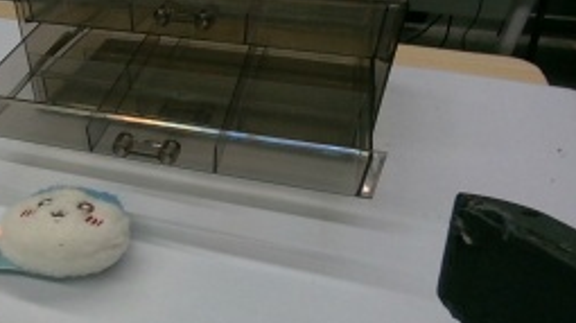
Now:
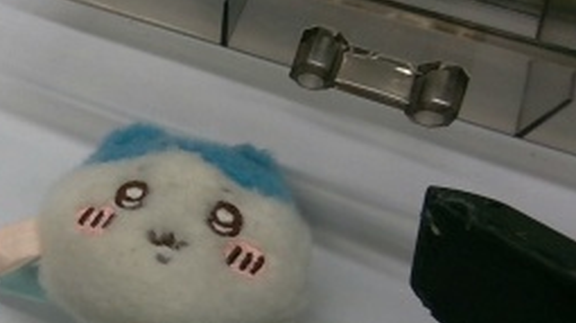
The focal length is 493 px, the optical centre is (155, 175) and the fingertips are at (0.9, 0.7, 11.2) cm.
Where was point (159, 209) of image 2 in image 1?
[56, 204]
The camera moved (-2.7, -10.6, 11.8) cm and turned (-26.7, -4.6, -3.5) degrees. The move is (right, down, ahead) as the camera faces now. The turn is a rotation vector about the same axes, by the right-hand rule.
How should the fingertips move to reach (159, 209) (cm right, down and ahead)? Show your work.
In image 1: (56, 204)
Lens distortion: small
With the camera's turn undone = (56, 204) rotated by (26.7, 4.6, 3.5) degrees = (96, -42)
Disparity in y = -42 − 209 = -251 px
Pixels from centre = -42 − 175 = -217 px
Depth = (focal length × move down − pixels from centre × move ahead) ÷ disparity = (493 × (-10.6) − (-217) × 11.8) ÷ (-251) = (-5225.8 − (-2560.6)) ÷ (-251) = -2665.2 ÷ (-251) = 10.6 cm
Right of the camera = (x − centre x) × depth ÷ focal length = (159 − 155) × 10.6 ÷ 493 = 0.1 cm
Down from the camera = (y − centre y) × depth ÷ focal length = (209 − 175) × 10.6 ÷ 493 = 0.7 cm
Offset = (right, down, depth) − fingertips = (0.1, 0.7, 10.6) − (0.9, 0.7, 11.2) = (-0.8, 0.0, -0.6) cm
Between the fingers? yes
